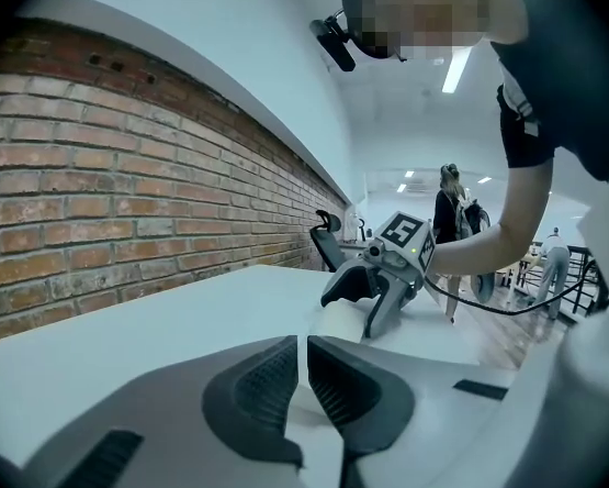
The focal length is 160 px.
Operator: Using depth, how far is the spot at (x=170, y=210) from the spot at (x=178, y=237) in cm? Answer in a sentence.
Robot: A straight line from the spot at (x=170, y=210) to the spot at (x=178, y=237) would be 9.0cm long.
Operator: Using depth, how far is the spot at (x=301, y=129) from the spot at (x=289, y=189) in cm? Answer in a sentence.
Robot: A straight line from the spot at (x=301, y=129) to the spot at (x=289, y=189) would be 39.5cm long.
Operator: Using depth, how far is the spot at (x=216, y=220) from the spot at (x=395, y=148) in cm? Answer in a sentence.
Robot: A straight line from the spot at (x=216, y=220) to the spot at (x=395, y=148) would be 318.1cm long.
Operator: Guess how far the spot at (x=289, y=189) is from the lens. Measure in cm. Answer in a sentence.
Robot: The spot at (x=289, y=189) has a depth from the camera of 111.6cm.
